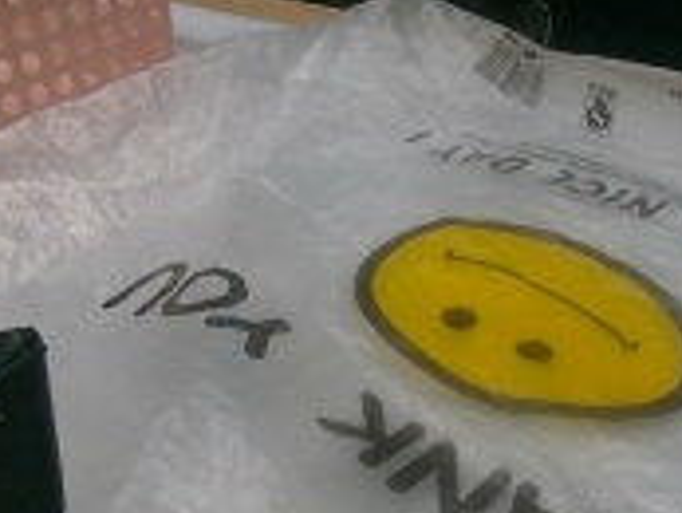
| the surface at (x=254, y=258) camera depth | 31.5 centimeters |
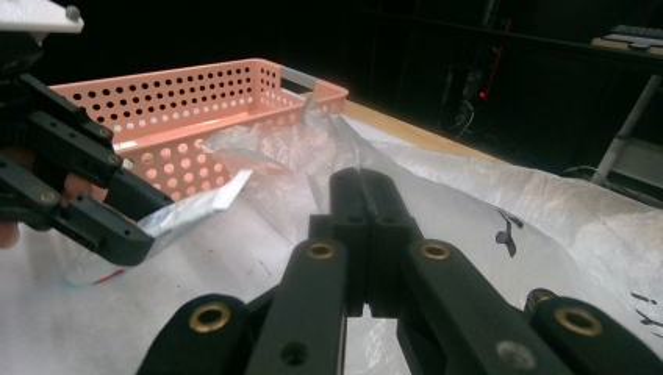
| the surface at (x=516, y=157) camera depth | 167.3 centimeters |
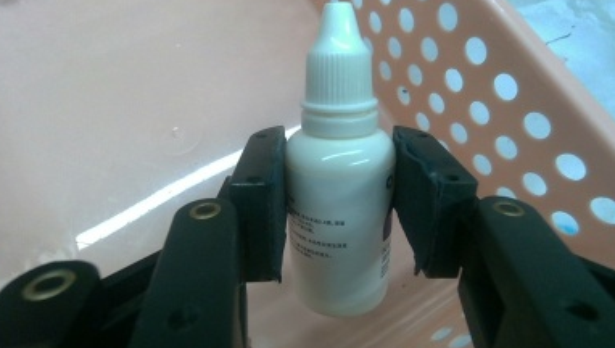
| the surface at (x=334, y=273) camera depth | 9.5 centimeters |
